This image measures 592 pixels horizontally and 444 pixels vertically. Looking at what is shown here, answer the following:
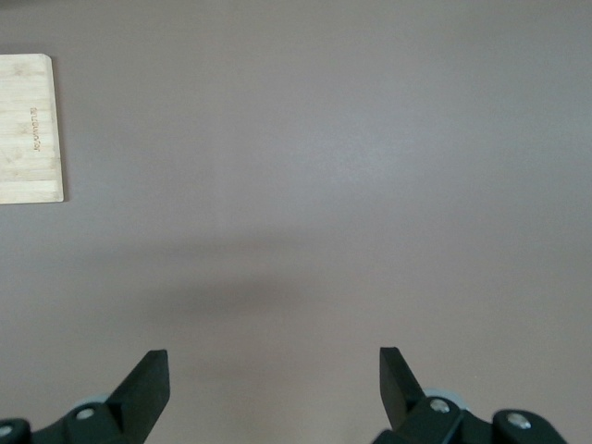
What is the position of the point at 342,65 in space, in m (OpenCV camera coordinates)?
(0.073, -0.260, 0.586)

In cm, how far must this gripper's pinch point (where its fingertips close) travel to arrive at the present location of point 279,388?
53.0

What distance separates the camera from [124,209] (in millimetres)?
611

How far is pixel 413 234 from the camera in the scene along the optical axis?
24.03 inches

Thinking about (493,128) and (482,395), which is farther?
(482,395)

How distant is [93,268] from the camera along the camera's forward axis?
62.2cm

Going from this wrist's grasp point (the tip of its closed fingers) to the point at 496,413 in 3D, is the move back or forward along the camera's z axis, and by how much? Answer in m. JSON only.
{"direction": "back", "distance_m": 0.062}

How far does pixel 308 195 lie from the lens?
0.606 meters

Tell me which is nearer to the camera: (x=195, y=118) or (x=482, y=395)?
(x=195, y=118)

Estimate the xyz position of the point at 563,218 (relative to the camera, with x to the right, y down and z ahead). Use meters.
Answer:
(0.453, -0.008, 0.605)

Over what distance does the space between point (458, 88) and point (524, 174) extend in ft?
0.600

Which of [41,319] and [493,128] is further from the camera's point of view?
[41,319]

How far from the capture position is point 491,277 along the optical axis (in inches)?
24.23

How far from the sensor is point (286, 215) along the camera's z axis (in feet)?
2.000

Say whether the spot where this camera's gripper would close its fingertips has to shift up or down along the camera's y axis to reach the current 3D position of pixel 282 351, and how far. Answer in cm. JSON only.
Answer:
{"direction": "down", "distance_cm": 16.8}

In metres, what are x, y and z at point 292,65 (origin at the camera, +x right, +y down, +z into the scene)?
(-0.009, -0.260, 0.587)

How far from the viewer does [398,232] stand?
0.610 m

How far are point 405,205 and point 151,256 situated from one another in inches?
17.54

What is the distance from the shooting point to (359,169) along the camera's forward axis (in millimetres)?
601

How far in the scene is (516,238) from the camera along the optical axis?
609 mm

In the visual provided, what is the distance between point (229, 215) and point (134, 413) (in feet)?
1.642

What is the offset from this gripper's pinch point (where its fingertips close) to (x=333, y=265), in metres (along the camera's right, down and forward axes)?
(0.071, 0.012, 0.453)

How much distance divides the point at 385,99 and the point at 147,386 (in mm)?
567

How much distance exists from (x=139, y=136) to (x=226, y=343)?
0.387 m

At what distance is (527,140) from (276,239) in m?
0.454
